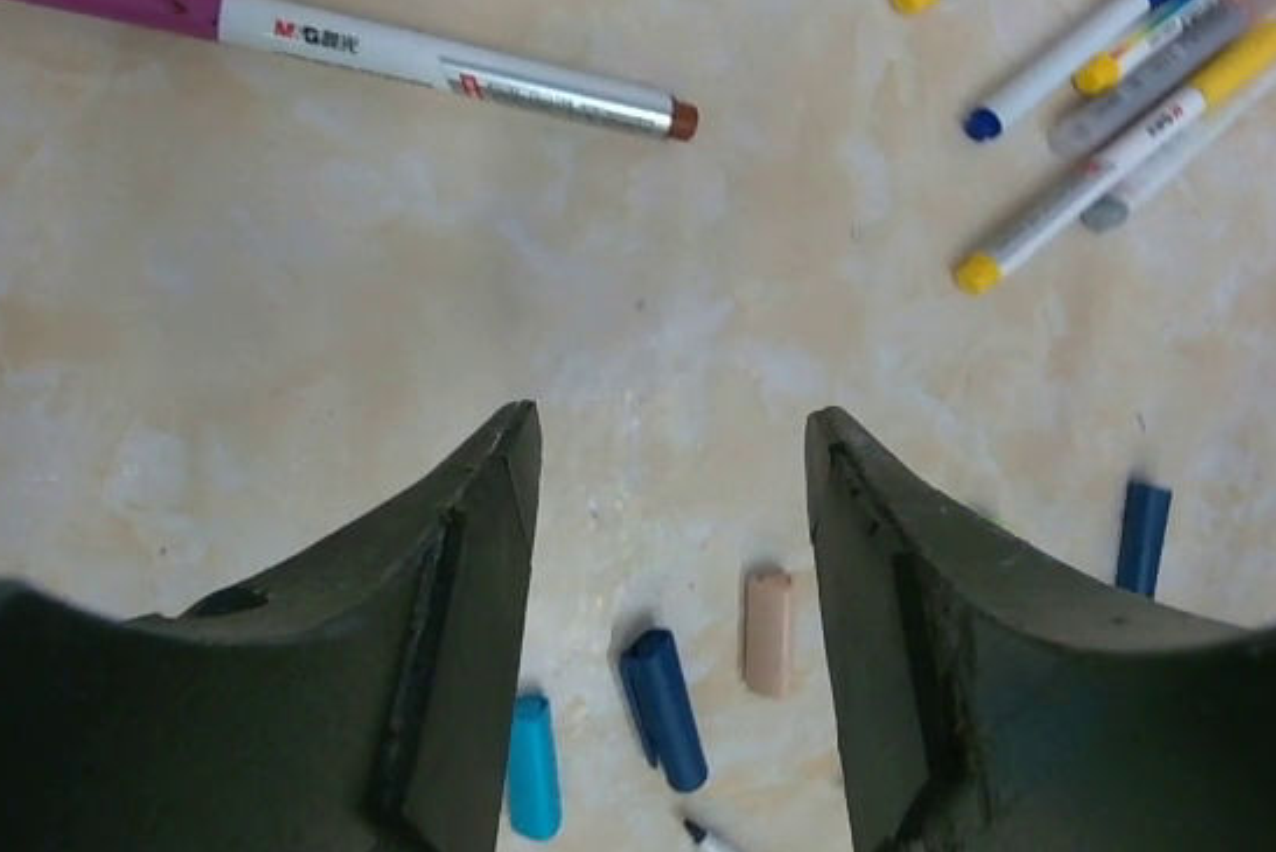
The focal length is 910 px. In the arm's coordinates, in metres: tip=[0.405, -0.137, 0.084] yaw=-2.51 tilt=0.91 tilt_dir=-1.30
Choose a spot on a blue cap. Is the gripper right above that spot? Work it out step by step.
Blue cap: pixel (651, 675)
Going straight down, the gripper lands at: (560, 387)
Error right in the image ≈ 0.020 m
Error up in the image ≈ -0.069 m
Image right, in the arm's axes = (cos(yaw), sin(yaw)) = (cos(-2.51), sin(-2.51)) = (-0.807, -0.590)
Image up, in the arm's axes = (-sin(yaw), cos(yaw)) = (0.590, -0.807)
Move = error right × image right + error up × image up = 0.020 × (-0.807, -0.590) + (-0.069) × (0.590, -0.807) = (-0.057, 0.044) m
Target = tip + move = (0.405, -0.137) + (-0.057, 0.044) = (0.348, -0.093) m
Distance to move = √((-0.057)² + 0.044²) = 0.072 m
Lined up (within 0.02 m)? 0.072 ≥ 0.02, so no
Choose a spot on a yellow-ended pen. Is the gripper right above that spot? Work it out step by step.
Yellow-ended pen: pixel (1258, 50)
Going straight down, the gripper lands at: (560, 387)
Error right in the image ≈ 0.221 m
Error up in the image ≈ 0.095 m
Image right, in the arm's axes = (cos(yaw), sin(yaw)) = (cos(-2.51), sin(-2.51)) = (-0.807, -0.590)
Image up, in the arm's axes = (-sin(yaw), cos(yaw)) = (0.590, -0.807)
Move = error right × image right + error up × image up = 0.221 × (-0.807, -0.590) + 0.095 × (0.590, -0.807) = (-0.122, -0.207) m
Target = tip + move = (0.405, -0.137) + (-0.122, -0.207) = (0.283, -0.344) m
Distance to move = √((-0.122)² + (-0.207)²) = 0.240 m
Lined up (within 0.02 m)? 0.240 ≥ 0.02, so no
